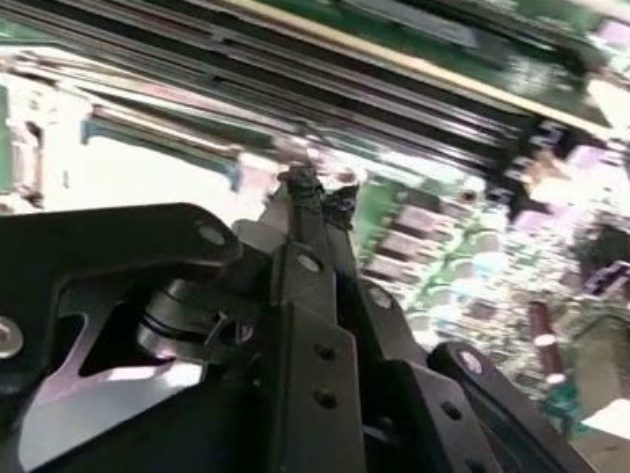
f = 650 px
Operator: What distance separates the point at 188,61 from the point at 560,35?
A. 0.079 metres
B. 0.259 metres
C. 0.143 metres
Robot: A. 0.079 metres
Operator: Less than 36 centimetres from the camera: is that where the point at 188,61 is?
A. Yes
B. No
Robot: A. Yes
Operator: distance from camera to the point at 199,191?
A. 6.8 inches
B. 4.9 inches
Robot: A. 6.8 inches
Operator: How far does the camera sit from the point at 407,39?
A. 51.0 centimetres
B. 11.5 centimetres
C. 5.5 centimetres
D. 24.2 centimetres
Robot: B. 11.5 centimetres
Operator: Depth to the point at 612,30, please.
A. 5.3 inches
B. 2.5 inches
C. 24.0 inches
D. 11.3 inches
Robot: A. 5.3 inches
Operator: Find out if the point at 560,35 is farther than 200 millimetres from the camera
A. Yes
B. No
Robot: B. No
